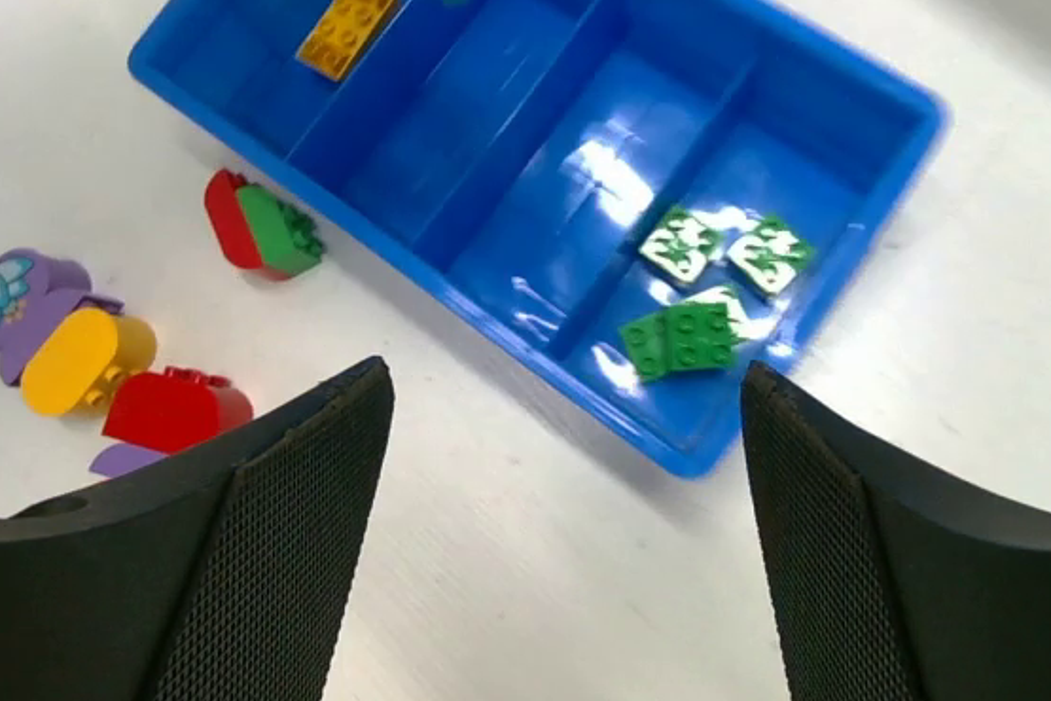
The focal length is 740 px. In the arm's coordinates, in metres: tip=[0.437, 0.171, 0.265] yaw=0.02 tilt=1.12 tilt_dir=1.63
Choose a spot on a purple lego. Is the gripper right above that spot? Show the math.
Purple lego: pixel (36, 288)
Going straight down, the gripper lands at: (616, 426)
Error right in the image ≈ -0.325 m
Error up in the image ≈ 0.078 m
Image right, in the arm's axes = (cos(yaw), sin(yaw)) = (cos(0.02), sin(0.02)) = (1.000, 0.020)
Image up, in the arm's axes = (-sin(yaw), cos(yaw)) = (-0.020, 1.000)
Move = error right × image right + error up × image up = -0.325 × (1.000, 0.020) + 0.078 × (-0.020, 1.000) = (-0.327, 0.071) m
New position = tip + move = (0.437, 0.171) + (-0.327, 0.071) = (0.110, 0.242) m
Distance to move = √((-0.327)² + 0.071²) = 0.335 m
Lined up (within 0.02 m)? 0.335 ≥ 0.02, so no
